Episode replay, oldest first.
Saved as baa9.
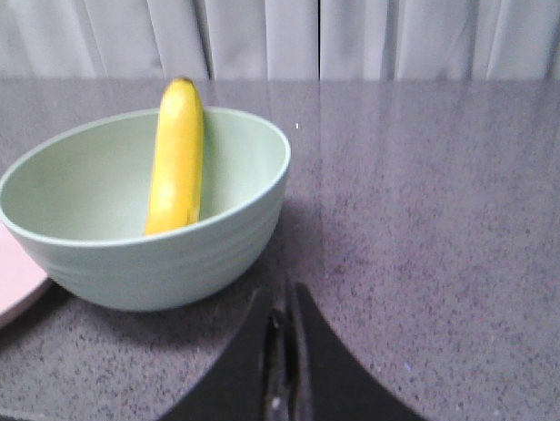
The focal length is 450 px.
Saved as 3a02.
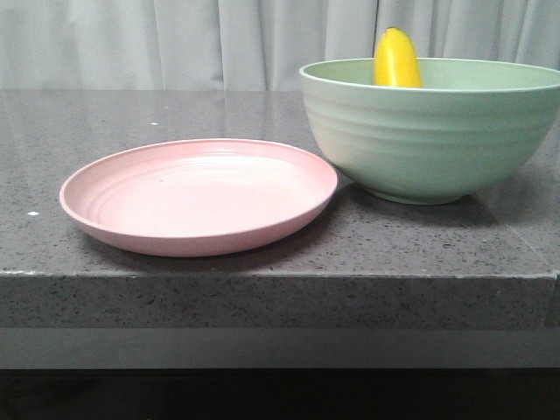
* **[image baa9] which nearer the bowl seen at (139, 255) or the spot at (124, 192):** the bowl seen at (139, 255)
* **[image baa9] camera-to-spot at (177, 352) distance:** 29.7 cm
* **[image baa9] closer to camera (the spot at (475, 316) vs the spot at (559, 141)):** the spot at (475, 316)
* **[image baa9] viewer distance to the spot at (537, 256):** 35.7 cm
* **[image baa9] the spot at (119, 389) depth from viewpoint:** 27.6 cm
